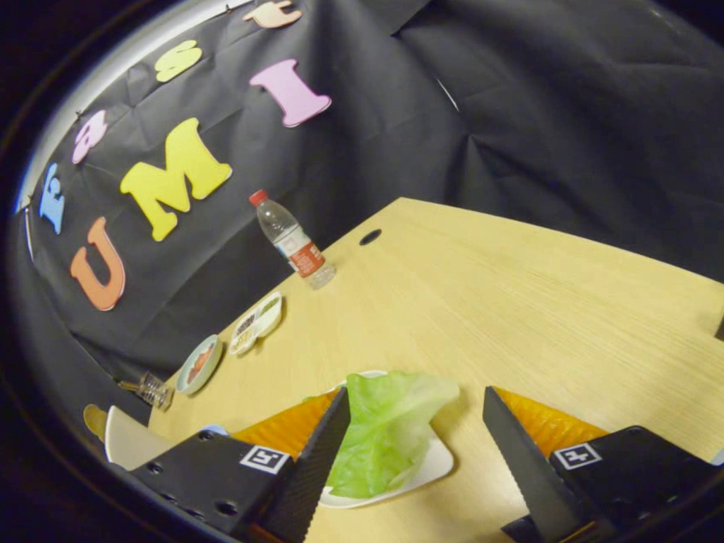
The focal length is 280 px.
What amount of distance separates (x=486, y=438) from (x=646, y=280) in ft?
0.621

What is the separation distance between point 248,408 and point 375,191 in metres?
0.772

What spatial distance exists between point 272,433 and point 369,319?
253 millimetres

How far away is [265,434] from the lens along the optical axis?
0.298 ft

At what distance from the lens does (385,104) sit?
0.750 m

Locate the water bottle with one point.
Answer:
[292,241]

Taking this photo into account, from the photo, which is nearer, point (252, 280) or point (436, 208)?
point (436, 208)

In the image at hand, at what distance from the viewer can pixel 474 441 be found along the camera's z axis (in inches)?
5.16

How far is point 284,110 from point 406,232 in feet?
2.121

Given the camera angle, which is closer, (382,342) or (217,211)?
(382,342)

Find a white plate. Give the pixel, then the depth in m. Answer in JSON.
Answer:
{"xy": [433, 467], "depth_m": 0.126}

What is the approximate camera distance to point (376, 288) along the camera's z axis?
0.406 meters

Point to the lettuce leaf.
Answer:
(390,426)

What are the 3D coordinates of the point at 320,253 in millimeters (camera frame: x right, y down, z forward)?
(-83, -39, 539)

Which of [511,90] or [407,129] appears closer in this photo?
[511,90]

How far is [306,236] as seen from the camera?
1.704 feet

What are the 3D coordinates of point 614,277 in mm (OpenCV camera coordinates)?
(208, 6, 158)

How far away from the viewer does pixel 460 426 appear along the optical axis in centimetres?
14.8

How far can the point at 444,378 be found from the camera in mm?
193

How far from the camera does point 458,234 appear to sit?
40.3 cm
